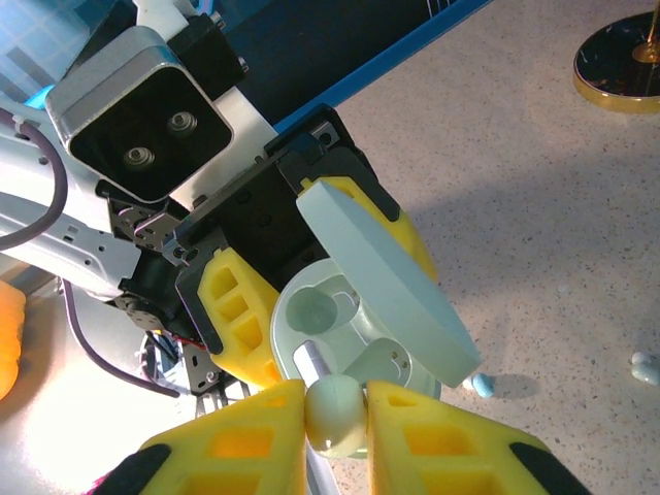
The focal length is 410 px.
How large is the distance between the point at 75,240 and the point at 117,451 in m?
0.287

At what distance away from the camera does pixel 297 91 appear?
0.710 meters

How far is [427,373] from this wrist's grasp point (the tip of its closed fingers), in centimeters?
2.3

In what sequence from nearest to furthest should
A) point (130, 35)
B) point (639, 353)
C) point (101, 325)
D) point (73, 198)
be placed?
point (130, 35) → point (73, 198) → point (639, 353) → point (101, 325)

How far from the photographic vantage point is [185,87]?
119 millimetres

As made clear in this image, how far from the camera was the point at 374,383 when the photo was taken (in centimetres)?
8.7

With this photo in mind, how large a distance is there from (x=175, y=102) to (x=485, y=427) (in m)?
0.118

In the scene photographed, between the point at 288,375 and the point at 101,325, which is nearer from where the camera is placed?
the point at 288,375

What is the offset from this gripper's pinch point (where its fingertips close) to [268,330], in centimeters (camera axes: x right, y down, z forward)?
(-2.2, -0.9, 3.8)

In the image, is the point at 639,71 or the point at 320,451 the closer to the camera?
the point at 320,451

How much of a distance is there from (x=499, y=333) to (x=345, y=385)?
0.345m

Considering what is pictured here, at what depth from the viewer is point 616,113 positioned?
0.462 meters

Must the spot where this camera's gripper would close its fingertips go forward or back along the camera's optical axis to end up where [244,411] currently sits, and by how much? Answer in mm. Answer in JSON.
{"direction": "back", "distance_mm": 19}

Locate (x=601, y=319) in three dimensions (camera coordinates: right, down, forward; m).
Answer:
(0.243, 0.061, 0.360)

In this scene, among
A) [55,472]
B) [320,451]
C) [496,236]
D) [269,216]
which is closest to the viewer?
[320,451]

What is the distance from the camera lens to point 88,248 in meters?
0.377

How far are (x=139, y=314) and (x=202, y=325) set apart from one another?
332 mm

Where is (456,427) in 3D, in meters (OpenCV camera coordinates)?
(0.022, 0.031, 0.070)

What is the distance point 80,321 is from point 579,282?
0.709 metres

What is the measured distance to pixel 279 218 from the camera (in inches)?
6.90

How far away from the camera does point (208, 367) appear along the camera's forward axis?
1.603 ft

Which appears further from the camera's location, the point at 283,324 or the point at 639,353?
the point at 639,353

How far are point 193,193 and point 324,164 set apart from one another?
0.063 meters

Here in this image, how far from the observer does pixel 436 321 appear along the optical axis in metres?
0.076

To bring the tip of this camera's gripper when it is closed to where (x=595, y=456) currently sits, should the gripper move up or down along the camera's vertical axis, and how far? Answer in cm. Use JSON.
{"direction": "down", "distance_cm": 12.6}

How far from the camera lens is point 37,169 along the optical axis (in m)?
0.252

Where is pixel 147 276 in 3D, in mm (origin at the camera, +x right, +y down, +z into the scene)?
(-193, 27, 423)
